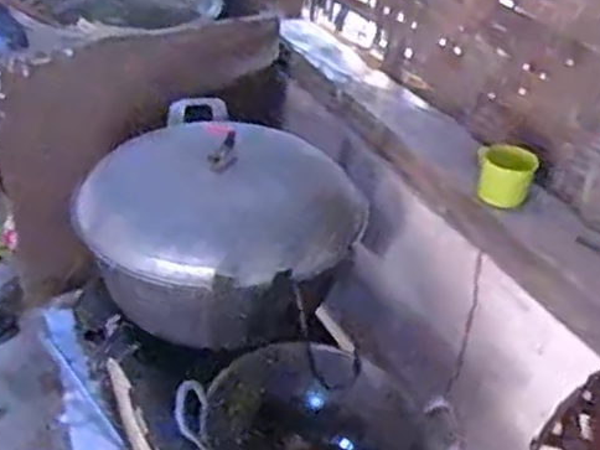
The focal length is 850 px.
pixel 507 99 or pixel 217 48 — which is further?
pixel 217 48

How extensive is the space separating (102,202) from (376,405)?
522mm

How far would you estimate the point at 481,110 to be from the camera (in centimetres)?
148.4

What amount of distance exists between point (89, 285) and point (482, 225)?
2.282ft

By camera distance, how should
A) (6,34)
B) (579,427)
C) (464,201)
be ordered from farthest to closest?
(6,34), (464,201), (579,427)

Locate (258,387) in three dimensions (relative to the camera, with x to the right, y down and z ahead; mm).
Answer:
(-62, 238, 1243)

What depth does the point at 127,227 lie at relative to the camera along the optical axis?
1.26 meters

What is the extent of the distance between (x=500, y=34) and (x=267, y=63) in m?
0.52

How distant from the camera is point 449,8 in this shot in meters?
1.53

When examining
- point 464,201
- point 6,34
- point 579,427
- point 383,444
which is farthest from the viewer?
point 6,34

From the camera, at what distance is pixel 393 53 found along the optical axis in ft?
5.47

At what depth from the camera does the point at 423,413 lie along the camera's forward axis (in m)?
1.23

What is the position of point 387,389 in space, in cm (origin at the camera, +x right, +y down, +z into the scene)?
(12.5, 24.0, 124.9)

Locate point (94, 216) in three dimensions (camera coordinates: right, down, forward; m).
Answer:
(-0.324, -0.014, 1.311)

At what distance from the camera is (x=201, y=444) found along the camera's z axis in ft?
3.90

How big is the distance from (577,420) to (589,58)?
69.0cm

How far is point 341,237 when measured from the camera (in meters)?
1.33

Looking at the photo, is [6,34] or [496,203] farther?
[6,34]

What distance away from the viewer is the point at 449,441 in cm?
121.2

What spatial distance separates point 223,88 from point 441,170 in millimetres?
587

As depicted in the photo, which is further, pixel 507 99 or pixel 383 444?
pixel 507 99

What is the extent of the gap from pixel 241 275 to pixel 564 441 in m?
0.61

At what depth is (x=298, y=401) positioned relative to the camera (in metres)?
1.24
